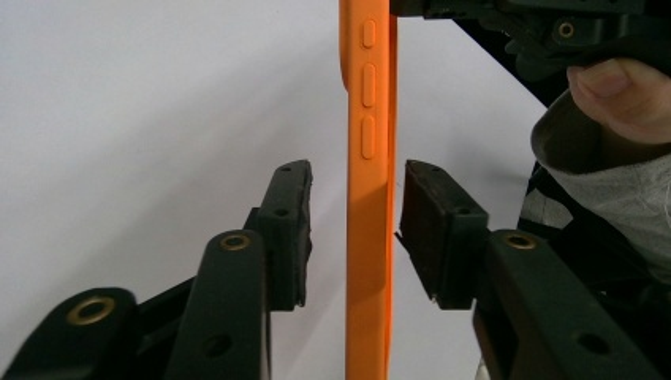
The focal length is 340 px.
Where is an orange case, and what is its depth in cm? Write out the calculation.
Position in the image: (366, 19)
Opposite edges: (348, 190), (393, 190)
Size in the image = 393 - 348 = 45 px
Physical size: about 1.3 cm
Distance from the camera = focal length * physical size / size in the image = 340 * 1.3 / 45 = 9.8 cm
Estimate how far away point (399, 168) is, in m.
0.285
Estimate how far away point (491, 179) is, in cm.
33.6
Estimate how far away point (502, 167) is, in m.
0.354
